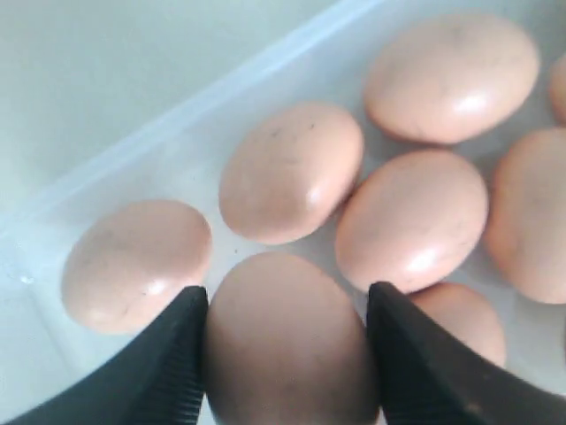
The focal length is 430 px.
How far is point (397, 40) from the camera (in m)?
0.16
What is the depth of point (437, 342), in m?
0.09
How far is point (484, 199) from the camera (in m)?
0.14
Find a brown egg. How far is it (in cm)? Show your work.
Pixel: (289, 360)
Opposite edges: (204, 338), (365, 338)
Span in the image = 365 − 204 = 161 px
True span ≈ 3.7 cm
Distance = focal length × true span ÷ span in the image = 430 × 3.7 ÷ 161 = 9.9 cm
